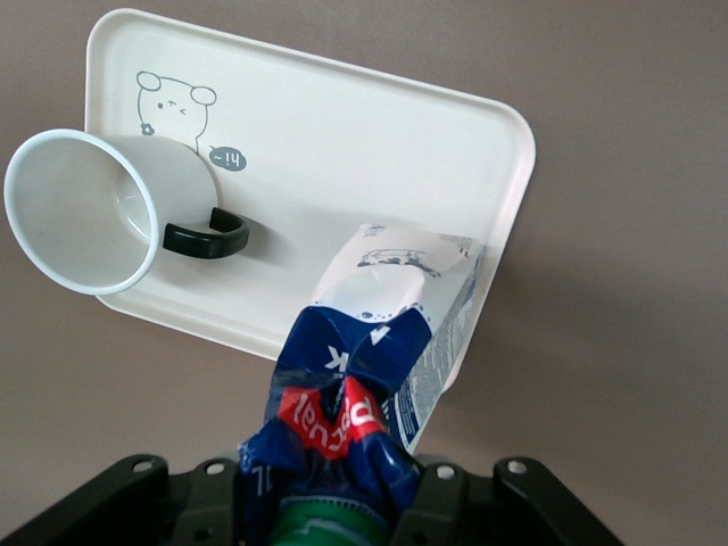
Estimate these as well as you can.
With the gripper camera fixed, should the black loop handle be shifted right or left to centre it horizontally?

right

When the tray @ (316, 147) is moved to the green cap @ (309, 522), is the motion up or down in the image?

down

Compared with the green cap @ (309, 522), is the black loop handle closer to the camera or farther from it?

farther

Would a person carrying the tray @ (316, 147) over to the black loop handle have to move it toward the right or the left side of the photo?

left

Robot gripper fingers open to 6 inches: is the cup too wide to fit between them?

no

